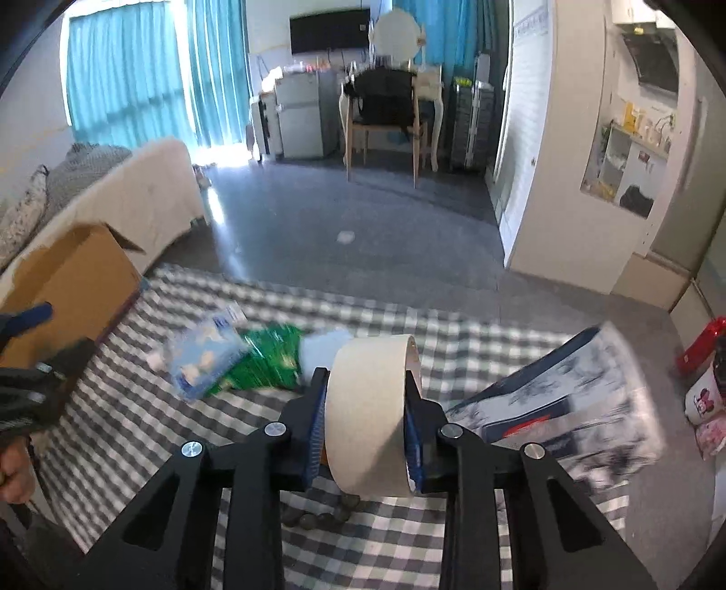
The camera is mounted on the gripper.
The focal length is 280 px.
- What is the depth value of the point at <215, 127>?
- Approx. 8.1 feet.
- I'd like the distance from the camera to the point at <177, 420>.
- Approx. 0.6 feet.
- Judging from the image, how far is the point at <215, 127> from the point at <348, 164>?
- Approx. 7.2 feet.
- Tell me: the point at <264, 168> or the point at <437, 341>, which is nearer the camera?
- The point at <437, 341>.
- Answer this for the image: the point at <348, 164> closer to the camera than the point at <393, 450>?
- No.
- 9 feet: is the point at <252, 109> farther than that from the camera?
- No.
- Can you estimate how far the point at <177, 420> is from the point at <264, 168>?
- Approx. 7.9 feet.
